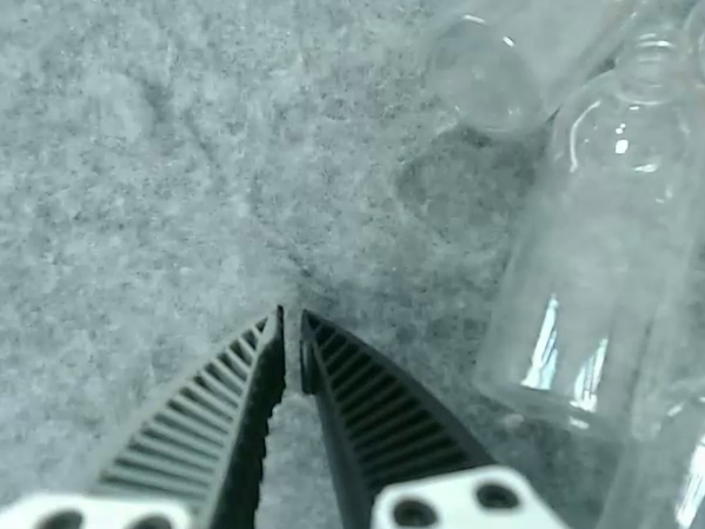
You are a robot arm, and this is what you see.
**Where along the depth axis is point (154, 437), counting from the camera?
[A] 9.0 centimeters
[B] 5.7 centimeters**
[A]

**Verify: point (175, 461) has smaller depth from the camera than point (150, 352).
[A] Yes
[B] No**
[A]

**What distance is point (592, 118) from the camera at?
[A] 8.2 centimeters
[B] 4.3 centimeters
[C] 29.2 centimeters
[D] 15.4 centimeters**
[D]

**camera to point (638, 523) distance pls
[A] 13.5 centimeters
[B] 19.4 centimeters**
[A]

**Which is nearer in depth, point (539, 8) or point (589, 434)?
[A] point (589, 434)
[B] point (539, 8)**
[A]

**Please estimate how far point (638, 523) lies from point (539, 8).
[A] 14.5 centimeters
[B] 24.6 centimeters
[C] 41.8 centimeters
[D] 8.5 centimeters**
[A]

